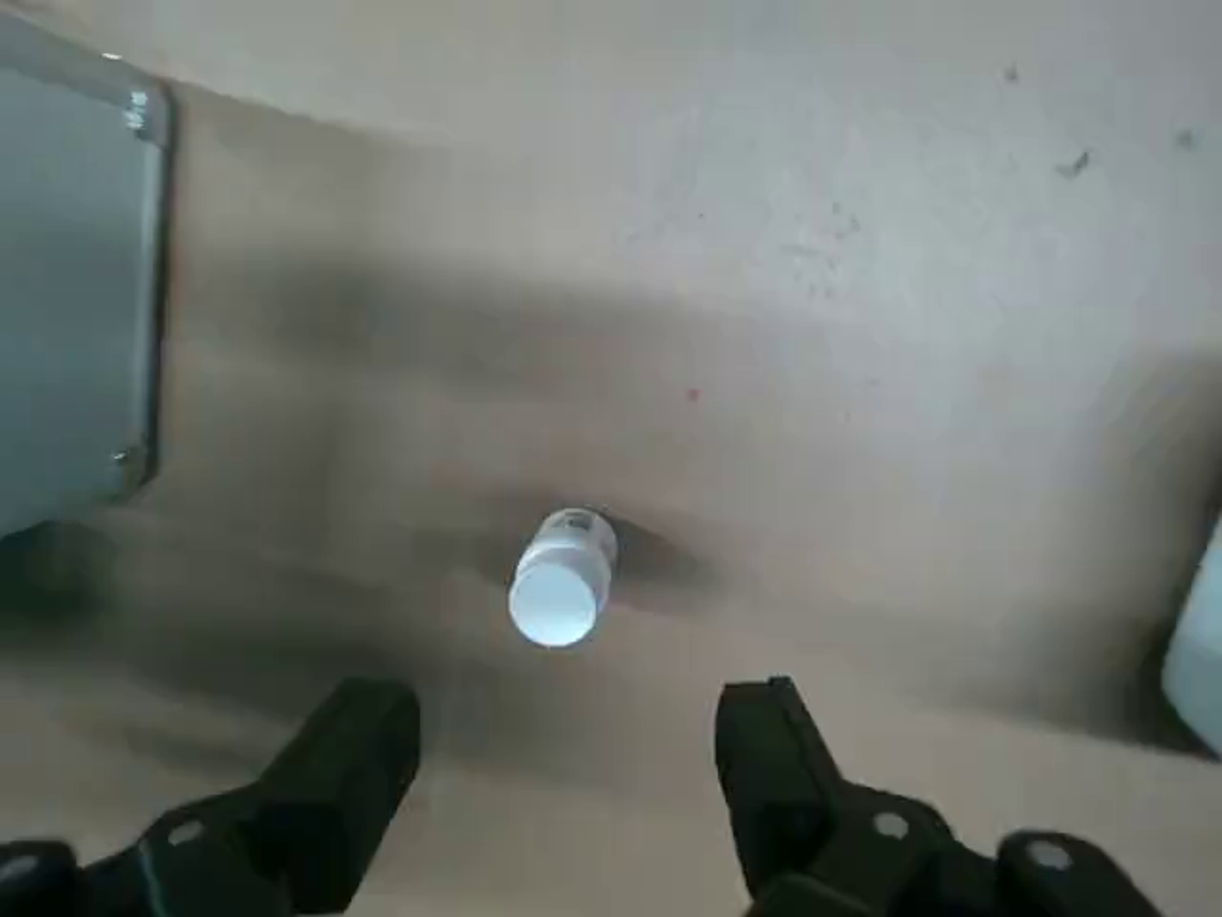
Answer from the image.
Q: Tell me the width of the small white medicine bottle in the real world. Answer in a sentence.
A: It's about 3.2 cm across.
